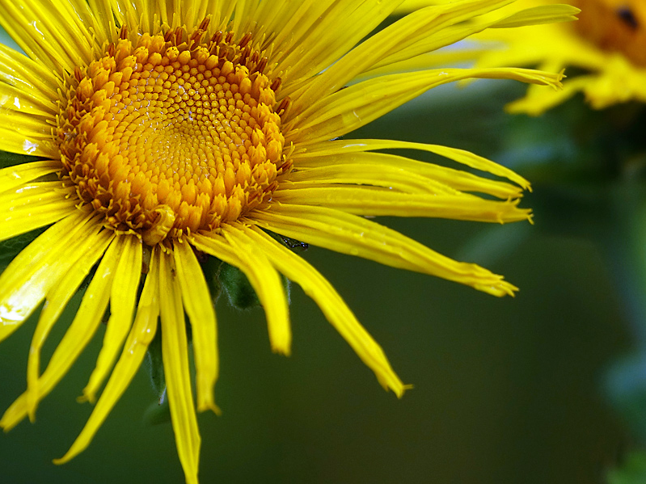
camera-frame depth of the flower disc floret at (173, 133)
About 0.151 m from the camera.
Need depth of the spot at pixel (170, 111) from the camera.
Somewhere near 0.153 m.
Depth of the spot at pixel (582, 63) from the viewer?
About 0.181 m from the camera.
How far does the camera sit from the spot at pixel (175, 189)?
Roughly 0.145 m.
